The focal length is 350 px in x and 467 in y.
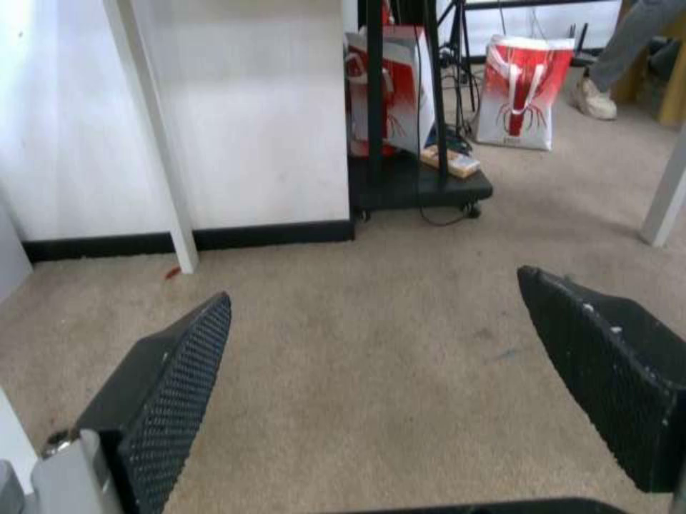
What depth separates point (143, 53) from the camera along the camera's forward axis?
0.694 meters

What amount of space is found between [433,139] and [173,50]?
780 millimetres

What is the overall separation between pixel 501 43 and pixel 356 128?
0.659 meters

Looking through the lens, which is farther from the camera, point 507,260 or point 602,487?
point 507,260

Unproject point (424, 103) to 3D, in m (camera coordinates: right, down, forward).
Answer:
(0.222, -0.335, 0.973)

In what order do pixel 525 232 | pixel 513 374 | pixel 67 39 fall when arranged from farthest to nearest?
pixel 525 232
pixel 67 39
pixel 513 374

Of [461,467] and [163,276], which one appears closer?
[461,467]

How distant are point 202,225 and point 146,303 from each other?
8.11 inches

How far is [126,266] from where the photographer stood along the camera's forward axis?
36.18 inches

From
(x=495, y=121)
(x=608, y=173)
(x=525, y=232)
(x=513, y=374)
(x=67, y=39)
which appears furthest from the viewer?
(x=495, y=121)

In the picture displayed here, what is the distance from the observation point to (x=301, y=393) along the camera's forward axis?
61.0cm

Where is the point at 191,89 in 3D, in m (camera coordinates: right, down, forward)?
(-0.352, -0.297, 0.788)

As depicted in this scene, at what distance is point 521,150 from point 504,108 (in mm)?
144

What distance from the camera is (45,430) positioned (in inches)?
22.98

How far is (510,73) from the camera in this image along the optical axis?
1.290 meters

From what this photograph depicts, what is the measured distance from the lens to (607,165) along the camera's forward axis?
1238 millimetres

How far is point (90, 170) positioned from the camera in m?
0.859

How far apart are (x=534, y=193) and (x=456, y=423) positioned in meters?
0.787

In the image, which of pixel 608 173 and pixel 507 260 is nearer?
pixel 507 260

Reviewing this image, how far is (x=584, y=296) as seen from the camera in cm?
9.4

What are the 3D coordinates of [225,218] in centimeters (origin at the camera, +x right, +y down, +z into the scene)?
(-31.7, -8.8, 92.1)

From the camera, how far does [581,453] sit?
0.508m

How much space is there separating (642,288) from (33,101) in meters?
1.416
